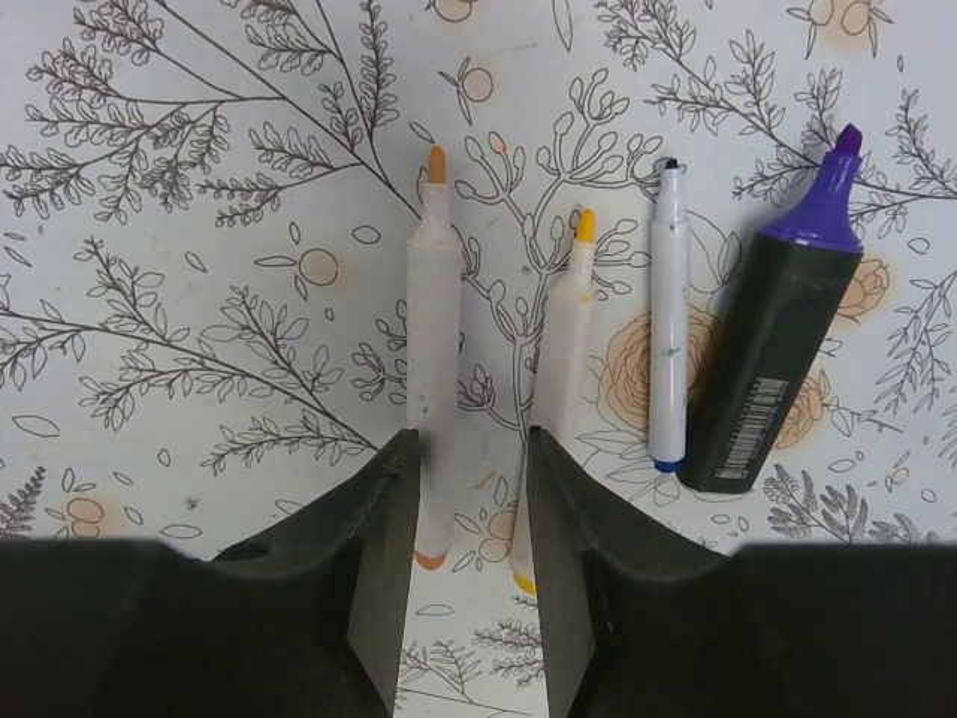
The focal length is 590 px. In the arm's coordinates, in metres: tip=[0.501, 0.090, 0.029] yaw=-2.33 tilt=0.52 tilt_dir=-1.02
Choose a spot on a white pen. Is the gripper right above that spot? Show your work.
White pen: pixel (669, 228)
Where the gripper would land: (467, 418)
Error right in the picture ≈ 0.048 m
Error up in the picture ≈ 0.051 m
Picture right, in the arm's axes = (cos(yaw), sin(yaw)) = (cos(-2.33), sin(-2.33)) = (-0.688, -0.725)
Picture up, in the arm's axes = (-sin(yaw), cos(yaw)) = (0.725, -0.688)
Move = error right * picture right + error up * picture up = 0.048 * (-0.688, -0.725) + 0.051 * (0.725, -0.688) = (0.004, -0.070) m
Goal = tip + move = (0.501, 0.090) + (0.004, -0.070) = (0.505, 0.020) m
Distance to move = sqrt(0.004^2 + (-0.070)^2) = 0.070 m
Lined up (within 0.02 m)? 0.070 >= 0.02, so no
